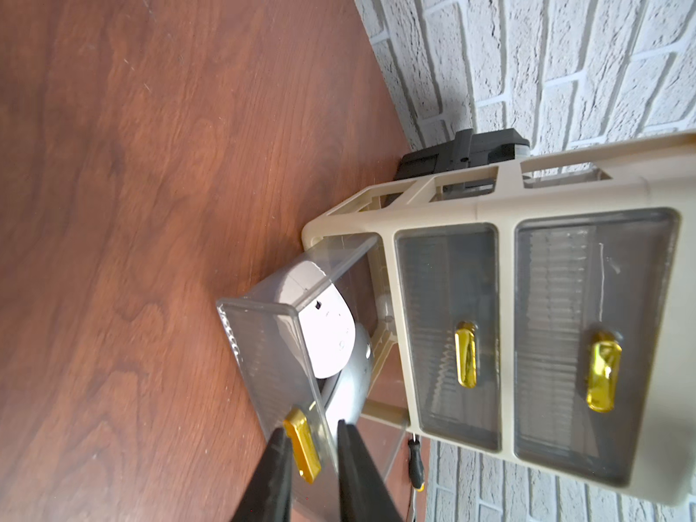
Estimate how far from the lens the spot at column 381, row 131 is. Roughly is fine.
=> 44 cm.
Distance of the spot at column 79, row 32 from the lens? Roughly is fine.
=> It's 12 cm away.
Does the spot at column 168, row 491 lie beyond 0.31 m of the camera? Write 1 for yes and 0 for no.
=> 0
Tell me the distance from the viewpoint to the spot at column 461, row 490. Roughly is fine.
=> Depth: 69 cm.
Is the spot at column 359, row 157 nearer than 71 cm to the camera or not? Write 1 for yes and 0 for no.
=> 1
